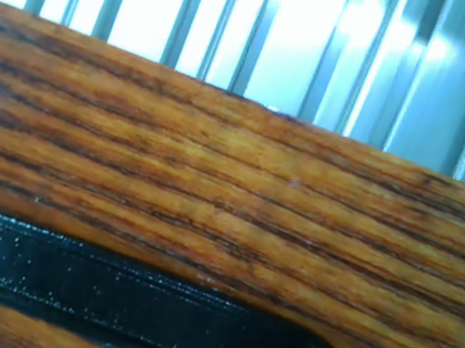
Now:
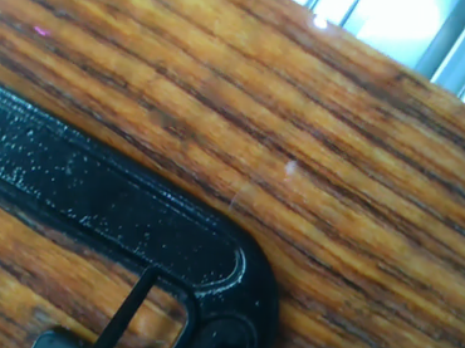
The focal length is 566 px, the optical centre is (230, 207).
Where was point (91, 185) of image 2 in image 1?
[176, 316]
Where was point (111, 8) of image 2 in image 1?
[169, 159]
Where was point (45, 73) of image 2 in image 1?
[120, 223]
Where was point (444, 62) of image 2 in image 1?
[462, 158]
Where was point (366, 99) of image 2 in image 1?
[402, 203]
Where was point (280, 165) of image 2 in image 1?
[337, 270]
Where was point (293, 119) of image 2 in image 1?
[342, 230]
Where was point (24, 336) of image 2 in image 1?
out of view
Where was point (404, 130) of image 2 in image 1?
[441, 224]
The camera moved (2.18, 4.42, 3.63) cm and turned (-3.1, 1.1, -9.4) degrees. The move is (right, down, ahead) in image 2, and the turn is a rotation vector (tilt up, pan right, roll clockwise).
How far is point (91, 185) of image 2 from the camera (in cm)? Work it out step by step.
Same point in image 1: (176, 316)
Lens distortion: small
Without the rotation = (176, 316) rotated by (3.1, -1.1, 9.4) degrees = (151, 274)
Parallax in y = 274 − 185 = 89 px
Pixels from centre = 274 − 207 = 67 px
Depth = (focal length × move down − pixels from centre × move ahead) / parallax = (566 × 4.42 − 67 × 3.63) / 89 = (2501.72 − 243.21) / 89 = 2258.51 / 89 = 25.4 cm
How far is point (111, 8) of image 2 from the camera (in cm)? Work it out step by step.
Same point in image 1: (169, 159)
Lens distortion: small
Without the rotation = (169, 159) rotated by (3.1, -1.1, 9.4) degrees = (169, 118)
Parallax in y = 118 − 8 = 110 px
Pixels from centre = 118 − 207 = -89 px
Depth = (focal length × move down − pixels from centre × move ahead) / parallax = (566 × 4.42 − (-89) × 3.63) / 110 = (2501.72 − (-323.07)) / 110 = 2824.79 / 110 = 25.7 cm
